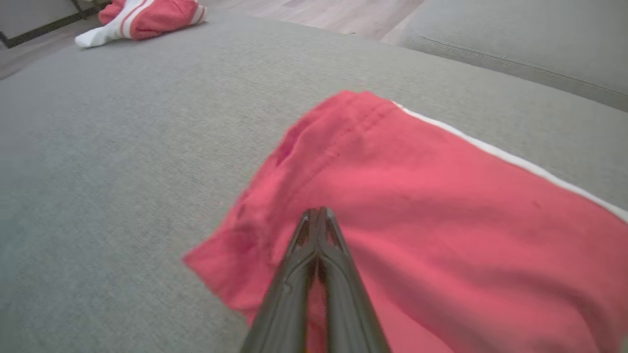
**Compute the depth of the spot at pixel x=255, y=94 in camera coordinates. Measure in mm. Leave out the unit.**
220

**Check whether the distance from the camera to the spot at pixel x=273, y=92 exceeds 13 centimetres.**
yes

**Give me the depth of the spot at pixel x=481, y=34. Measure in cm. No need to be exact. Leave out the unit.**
38

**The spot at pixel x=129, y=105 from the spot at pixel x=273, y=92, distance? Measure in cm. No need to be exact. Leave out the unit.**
14

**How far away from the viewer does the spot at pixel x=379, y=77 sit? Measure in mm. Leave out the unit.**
233

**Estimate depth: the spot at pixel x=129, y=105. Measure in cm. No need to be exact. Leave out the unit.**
22

